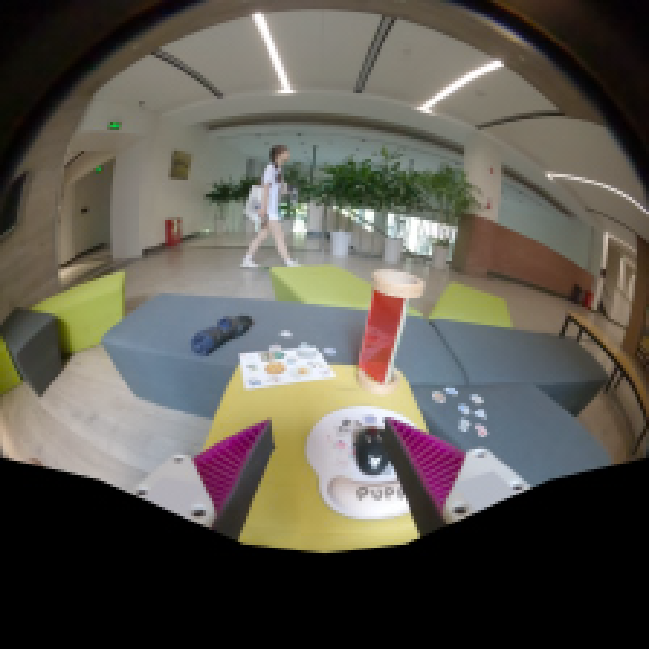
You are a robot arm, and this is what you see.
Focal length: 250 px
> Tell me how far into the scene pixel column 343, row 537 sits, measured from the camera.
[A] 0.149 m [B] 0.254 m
B
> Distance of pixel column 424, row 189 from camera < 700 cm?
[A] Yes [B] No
A
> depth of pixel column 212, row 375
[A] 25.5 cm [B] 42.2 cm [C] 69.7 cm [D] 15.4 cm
C
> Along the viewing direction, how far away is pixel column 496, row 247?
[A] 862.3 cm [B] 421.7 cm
B
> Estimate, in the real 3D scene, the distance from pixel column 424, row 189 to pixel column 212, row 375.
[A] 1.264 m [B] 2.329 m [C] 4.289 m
C
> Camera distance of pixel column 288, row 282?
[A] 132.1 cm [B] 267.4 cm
A
